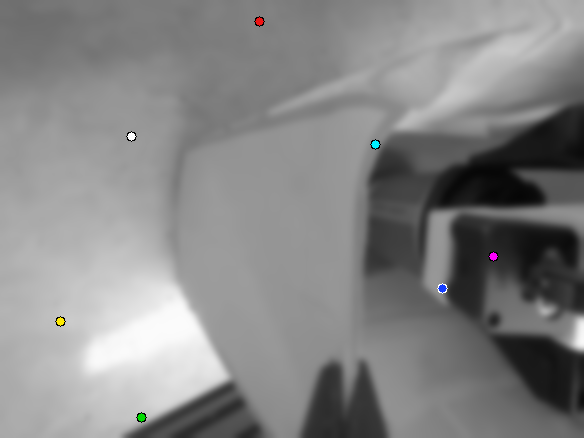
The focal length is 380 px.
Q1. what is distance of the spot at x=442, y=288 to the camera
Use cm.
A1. 14.3 cm.

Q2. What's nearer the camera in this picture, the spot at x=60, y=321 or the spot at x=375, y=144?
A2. The spot at x=375, y=144.

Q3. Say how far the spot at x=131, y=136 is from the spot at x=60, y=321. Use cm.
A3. 13.4 cm.

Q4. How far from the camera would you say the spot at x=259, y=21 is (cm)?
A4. 32.5 cm.

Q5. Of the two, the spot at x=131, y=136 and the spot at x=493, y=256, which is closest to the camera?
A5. The spot at x=493, y=256.

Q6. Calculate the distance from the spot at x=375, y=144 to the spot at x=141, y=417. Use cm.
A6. 32.2 cm.

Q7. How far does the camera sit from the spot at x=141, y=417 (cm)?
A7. 33.3 cm.

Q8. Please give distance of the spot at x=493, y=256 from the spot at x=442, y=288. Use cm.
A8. 2.7 cm.

